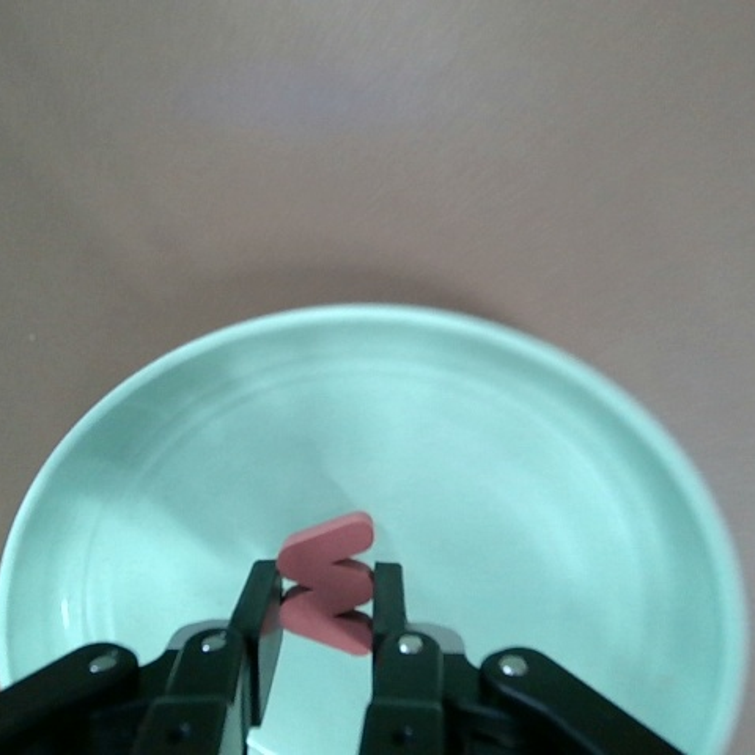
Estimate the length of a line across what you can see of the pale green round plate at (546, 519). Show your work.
True size: about 17.4 cm
Opposite edges: (36, 479), (730, 547)
Apparent size = sqrt((730 - 36)^2 + (547 - 479)^2) = 697 px
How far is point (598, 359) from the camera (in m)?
0.169
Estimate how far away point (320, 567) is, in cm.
15.5
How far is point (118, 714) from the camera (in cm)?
10.5
